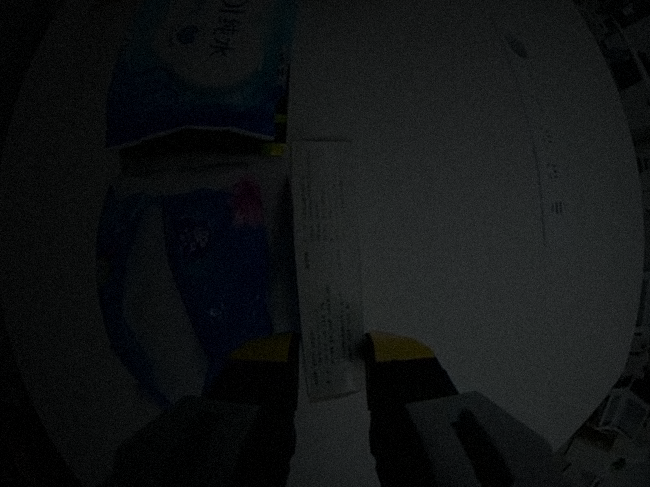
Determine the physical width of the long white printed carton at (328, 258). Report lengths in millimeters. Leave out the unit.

26

